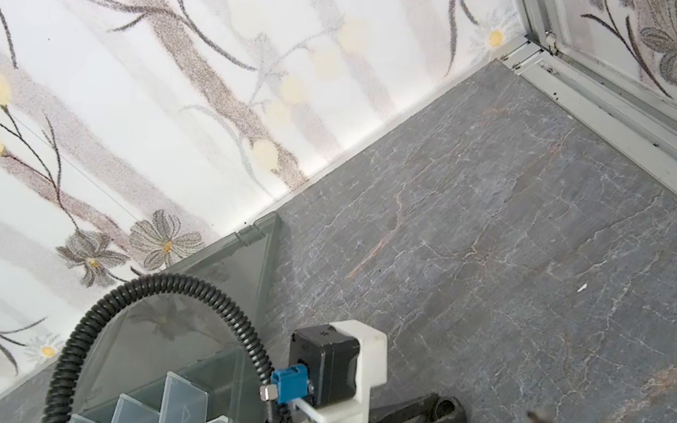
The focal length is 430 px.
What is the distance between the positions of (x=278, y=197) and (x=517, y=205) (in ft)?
1.185

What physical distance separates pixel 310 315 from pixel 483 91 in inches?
12.44

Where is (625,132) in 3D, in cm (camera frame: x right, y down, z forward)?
(25.8, -6.7, 38.2)

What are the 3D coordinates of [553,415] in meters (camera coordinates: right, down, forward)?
(0.141, 0.125, 0.284)

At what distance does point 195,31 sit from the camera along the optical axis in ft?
1.679

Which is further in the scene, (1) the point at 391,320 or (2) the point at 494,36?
(2) the point at 494,36

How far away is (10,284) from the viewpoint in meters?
0.654

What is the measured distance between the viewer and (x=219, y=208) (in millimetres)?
646

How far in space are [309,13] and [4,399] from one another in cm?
72.2

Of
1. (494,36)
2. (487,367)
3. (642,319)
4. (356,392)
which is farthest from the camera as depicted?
(494,36)

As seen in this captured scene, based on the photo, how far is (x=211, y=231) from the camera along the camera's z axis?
0.666m

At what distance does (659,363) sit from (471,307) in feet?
0.421

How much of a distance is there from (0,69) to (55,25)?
8.2cm

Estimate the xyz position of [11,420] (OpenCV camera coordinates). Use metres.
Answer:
(-0.478, 0.286, 0.656)

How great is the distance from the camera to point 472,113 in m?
0.499

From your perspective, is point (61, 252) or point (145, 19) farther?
point (61, 252)

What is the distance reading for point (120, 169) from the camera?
1.929 feet

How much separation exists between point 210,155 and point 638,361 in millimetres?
515

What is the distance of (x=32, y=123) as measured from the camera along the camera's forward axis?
1.759ft

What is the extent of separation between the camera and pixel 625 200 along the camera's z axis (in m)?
0.340

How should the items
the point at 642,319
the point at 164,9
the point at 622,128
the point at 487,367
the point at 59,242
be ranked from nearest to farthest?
1. the point at 642,319
2. the point at 487,367
3. the point at 622,128
4. the point at 164,9
5. the point at 59,242

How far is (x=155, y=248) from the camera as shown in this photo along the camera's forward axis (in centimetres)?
66.5
